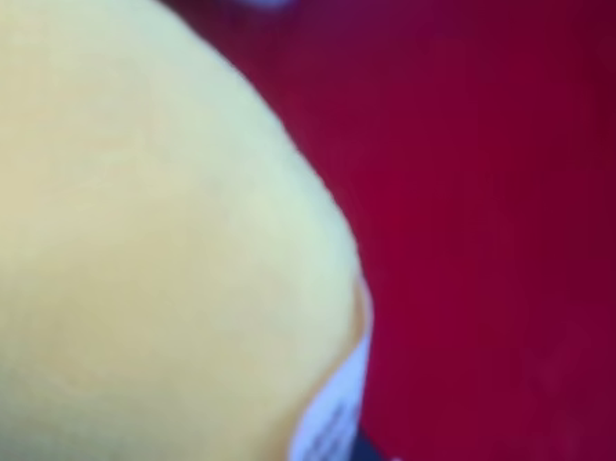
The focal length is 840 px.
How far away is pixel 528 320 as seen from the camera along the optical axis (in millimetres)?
311

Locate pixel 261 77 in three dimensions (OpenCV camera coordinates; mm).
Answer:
(-16, -54, 301)

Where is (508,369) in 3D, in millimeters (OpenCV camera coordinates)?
(74, 51, 309)

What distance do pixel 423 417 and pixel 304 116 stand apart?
0.12 metres

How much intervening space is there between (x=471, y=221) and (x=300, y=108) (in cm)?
7.4

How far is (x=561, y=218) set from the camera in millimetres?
313

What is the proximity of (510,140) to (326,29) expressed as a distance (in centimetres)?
7.8

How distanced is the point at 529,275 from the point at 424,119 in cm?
6.9

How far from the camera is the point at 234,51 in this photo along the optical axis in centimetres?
30.0

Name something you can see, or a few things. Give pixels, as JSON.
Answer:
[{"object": "banana", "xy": [68, 253]}]

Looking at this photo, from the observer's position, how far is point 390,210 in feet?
1.00

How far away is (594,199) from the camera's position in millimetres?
314

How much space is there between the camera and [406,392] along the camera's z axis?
1.000ft

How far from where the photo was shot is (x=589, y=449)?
1.024 ft

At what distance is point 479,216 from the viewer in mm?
309
